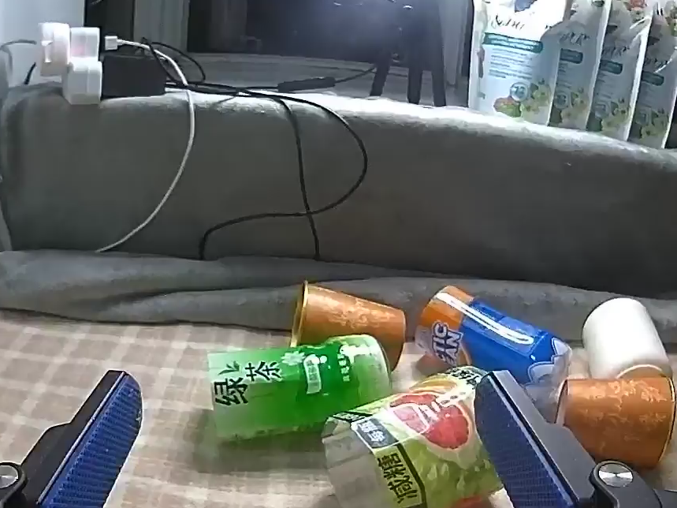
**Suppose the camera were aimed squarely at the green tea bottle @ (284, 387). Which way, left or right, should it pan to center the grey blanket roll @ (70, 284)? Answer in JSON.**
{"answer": "left"}

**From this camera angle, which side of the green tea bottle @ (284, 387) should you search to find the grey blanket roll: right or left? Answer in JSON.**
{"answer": "left"}

